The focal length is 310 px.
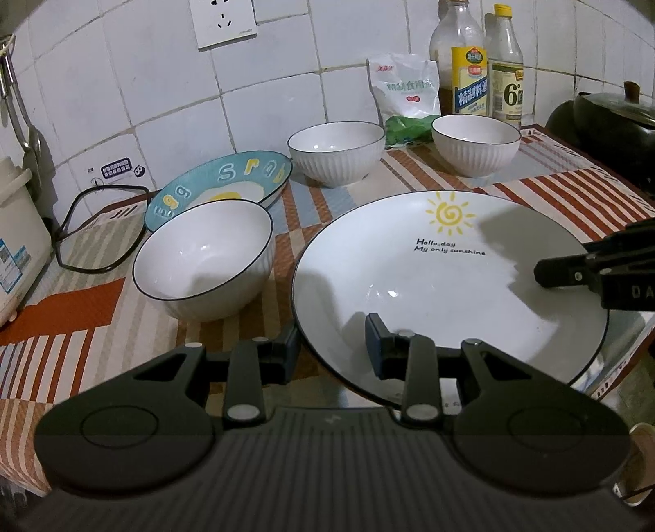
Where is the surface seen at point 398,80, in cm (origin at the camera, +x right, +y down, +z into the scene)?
(10.4, -26.7, 41.1)

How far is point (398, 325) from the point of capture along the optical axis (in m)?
0.17

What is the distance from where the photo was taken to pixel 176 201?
0.38 meters

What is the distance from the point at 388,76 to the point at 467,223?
1.017ft

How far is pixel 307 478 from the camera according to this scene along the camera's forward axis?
43mm

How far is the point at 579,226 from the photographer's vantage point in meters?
0.25

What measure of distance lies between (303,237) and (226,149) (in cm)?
24.6

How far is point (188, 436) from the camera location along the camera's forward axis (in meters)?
0.05

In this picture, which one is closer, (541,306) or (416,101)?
(541,306)

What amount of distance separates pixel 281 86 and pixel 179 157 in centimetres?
19.3

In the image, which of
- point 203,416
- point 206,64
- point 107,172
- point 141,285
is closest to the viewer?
point 203,416

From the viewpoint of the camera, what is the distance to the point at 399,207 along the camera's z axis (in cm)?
23.4

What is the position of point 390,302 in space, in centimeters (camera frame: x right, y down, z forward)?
(3.8, 3.2, 19.1)

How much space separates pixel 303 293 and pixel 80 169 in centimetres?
49.4

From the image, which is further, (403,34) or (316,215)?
(403,34)

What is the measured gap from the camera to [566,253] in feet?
0.55

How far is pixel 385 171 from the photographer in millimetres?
385

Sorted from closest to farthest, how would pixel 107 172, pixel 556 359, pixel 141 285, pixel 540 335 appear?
pixel 556 359
pixel 540 335
pixel 141 285
pixel 107 172

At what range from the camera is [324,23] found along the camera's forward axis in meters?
0.35

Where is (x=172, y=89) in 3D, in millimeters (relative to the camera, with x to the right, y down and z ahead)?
(-232, -241, 359)

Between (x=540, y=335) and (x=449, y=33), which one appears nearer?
(x=540, y=335)

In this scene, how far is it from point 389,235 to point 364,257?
2.8 cm

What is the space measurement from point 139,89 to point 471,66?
50.2 cm
